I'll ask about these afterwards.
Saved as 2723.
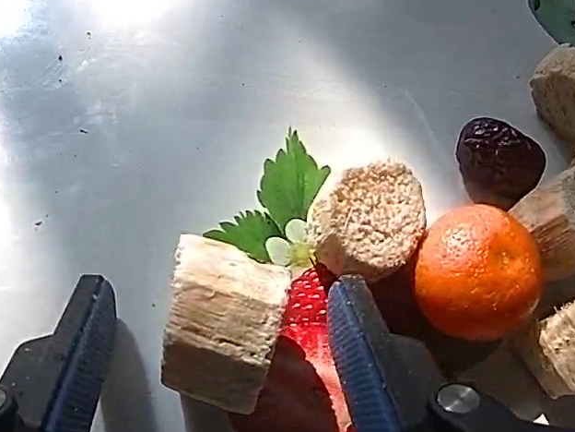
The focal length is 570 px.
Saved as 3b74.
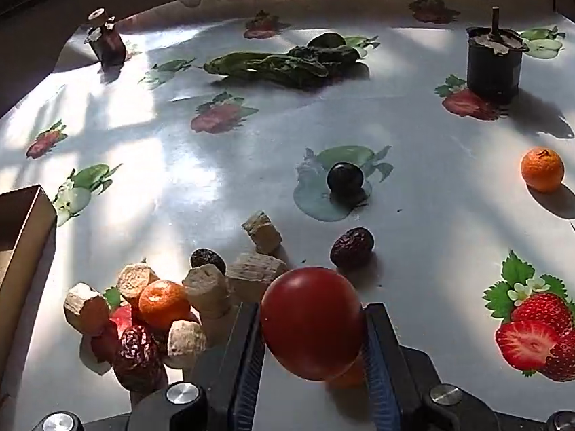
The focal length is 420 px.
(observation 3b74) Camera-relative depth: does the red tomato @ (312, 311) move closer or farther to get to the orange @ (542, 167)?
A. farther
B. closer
A. farther
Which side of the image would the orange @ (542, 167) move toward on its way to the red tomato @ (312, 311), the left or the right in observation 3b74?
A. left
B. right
A. left
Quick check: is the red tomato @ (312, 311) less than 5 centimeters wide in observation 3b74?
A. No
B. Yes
B. Yes
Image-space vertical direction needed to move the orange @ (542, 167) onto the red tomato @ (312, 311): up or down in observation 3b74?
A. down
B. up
A. down
